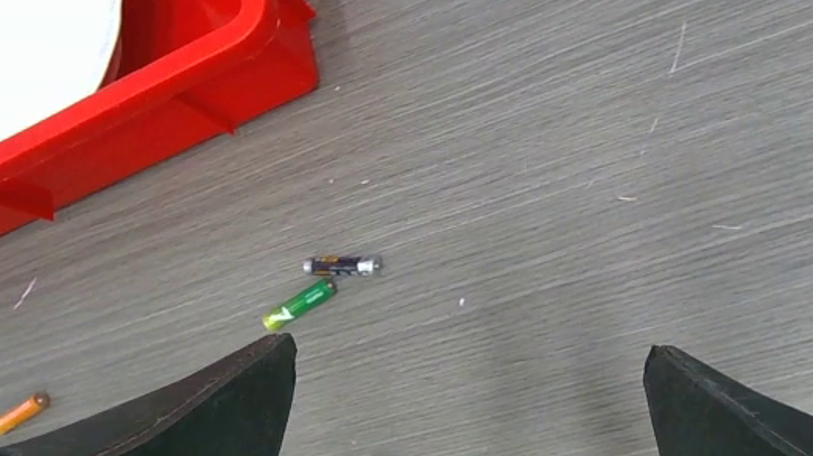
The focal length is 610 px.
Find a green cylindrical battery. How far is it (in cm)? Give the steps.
Position in the image: (323, 290)
Edges: (266, 325), (333, 284)
Apparent span = √((333 - 266)² + (325 - 284)²) = 79 px
Actual span ≈ 4.4 cm
Depth = focal length · actual span / apparent span = 610 · 4.4 / 79 = 34.0 cm
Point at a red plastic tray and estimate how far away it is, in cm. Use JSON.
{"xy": [215, 41], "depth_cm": 28.6}
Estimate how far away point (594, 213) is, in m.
0.30
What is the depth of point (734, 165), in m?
0.28
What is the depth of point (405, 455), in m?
0.30
